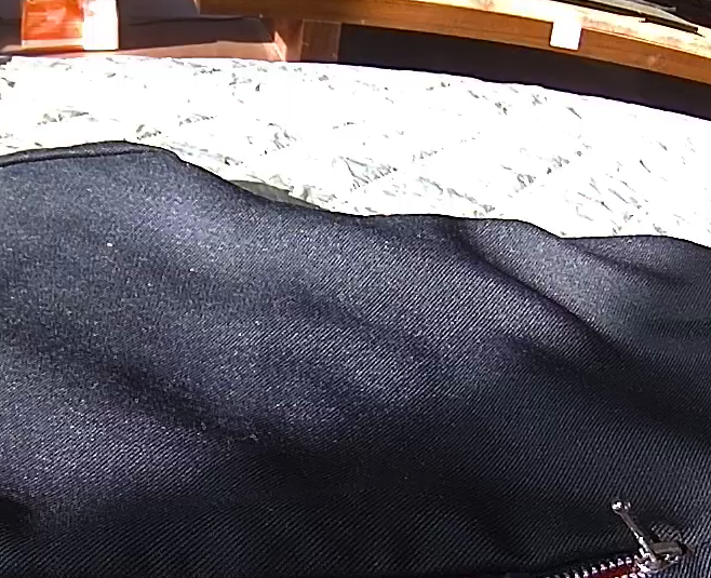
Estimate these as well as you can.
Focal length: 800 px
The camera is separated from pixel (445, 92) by 49.0 cm.
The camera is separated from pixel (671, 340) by 22.8 cm.
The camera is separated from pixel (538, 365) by 22.1 cm.
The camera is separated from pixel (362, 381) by 21.3 cm.
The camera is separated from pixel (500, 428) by 19.9 cm.
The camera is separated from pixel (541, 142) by 44.7 cm.
